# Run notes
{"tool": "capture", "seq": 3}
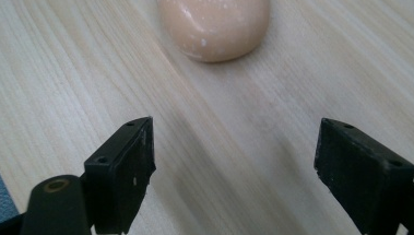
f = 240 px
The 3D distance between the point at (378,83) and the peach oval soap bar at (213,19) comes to 9.5 cm.
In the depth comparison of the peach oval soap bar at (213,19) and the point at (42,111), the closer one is the peach oval soap bar at (213,19).
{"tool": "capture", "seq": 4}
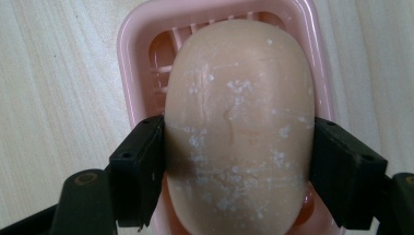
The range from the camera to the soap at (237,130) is 7.2 cm.
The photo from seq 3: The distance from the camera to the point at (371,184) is 6.4 cm.
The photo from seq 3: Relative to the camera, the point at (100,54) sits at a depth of 13.5 cm.
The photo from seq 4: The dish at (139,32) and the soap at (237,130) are 6.2 cm apart.
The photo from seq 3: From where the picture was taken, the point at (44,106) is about 13.1 cm away.
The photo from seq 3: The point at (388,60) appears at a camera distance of 12.7 cm.
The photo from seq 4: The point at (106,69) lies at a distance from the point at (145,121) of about 6.0 cm.
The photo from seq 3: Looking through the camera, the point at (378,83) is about 12.5 cm away.
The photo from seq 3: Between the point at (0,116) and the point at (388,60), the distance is 21.4 cm.
